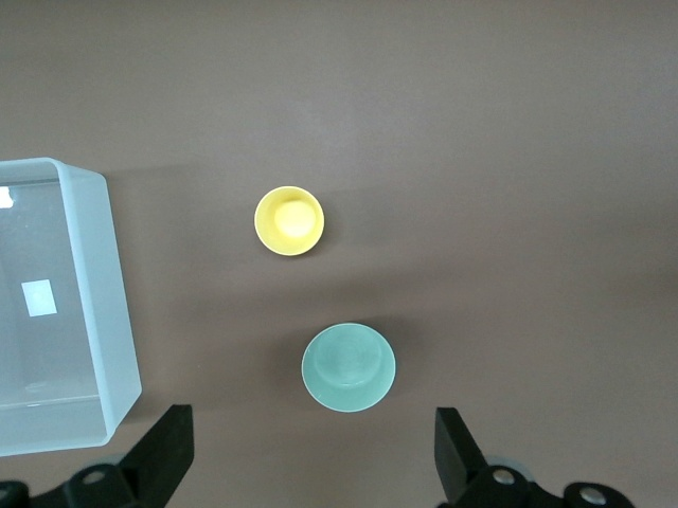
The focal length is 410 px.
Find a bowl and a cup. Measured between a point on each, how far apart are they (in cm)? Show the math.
Bowl: at (349, 366), depth: about 56.6 cm
Cup: at (288, 221), depth: about 53.0 cm
Offset across the image: about 21.2 cm
Depth offset = 56.6 - 53.0 = 3.6 cm
Straight-line distance = sqrt(offset across the image^2 + depth offset^2) = sqrt(21.2^2 + 3.6^2) = 21.5 cm
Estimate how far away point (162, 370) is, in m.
0.557
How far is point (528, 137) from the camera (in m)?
0.531
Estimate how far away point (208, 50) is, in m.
0.500
